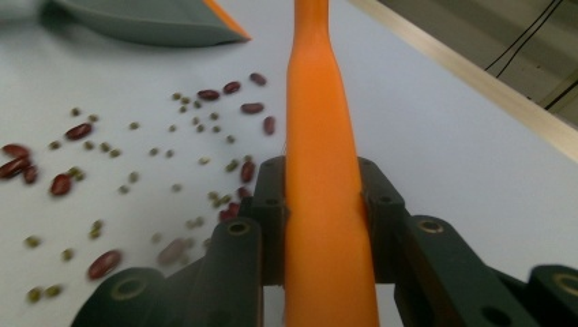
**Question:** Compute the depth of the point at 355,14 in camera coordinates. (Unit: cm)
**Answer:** 36.8 cm

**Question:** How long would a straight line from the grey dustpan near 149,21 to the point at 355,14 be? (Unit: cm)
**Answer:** 24.9 cm

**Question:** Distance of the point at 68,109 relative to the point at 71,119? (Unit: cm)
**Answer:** 1.0 cm

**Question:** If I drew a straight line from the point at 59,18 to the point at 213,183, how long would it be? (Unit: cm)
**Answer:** 22.1 cm

